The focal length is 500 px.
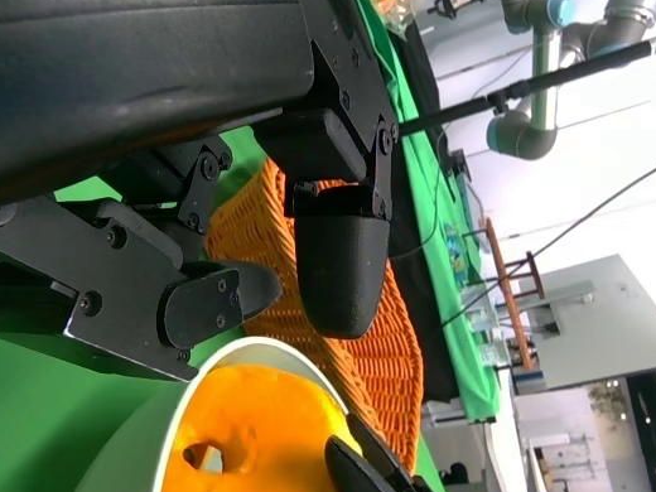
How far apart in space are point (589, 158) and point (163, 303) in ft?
7.331

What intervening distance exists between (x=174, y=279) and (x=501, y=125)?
1.570 metres

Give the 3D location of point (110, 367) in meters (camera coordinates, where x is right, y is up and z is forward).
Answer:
(-0.048, -0.027, 0.109)

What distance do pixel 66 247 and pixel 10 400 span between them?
0.526 feet

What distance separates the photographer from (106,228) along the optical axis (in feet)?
0.325

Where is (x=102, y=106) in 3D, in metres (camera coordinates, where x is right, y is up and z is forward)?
(-0.030, 0.019, 0.064)

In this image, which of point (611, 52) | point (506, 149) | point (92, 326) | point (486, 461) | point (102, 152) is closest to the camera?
point (102, 152)

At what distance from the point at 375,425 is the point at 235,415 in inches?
7.05

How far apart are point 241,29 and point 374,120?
0.196 feet

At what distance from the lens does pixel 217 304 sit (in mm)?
132

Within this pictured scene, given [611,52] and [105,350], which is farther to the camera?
[611,52]

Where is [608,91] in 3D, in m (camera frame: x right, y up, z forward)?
(1.089, 0.600, 1.880)

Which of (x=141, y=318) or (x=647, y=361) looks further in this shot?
(x=647, y=361)

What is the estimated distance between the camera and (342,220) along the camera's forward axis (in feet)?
0.452

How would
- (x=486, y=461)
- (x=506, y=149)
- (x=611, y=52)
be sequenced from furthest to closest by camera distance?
(x=506, y=149)
(x=486, y=461)
(x=611, y=52)

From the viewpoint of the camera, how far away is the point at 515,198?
2.125m

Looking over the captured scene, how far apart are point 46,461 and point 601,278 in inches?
67.15

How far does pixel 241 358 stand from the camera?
23.1cm

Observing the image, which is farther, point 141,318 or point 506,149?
point 506,149

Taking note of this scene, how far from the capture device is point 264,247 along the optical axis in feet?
1.088

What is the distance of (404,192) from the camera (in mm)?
891

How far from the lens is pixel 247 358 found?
23.5 cm

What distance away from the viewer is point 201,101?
0.078m
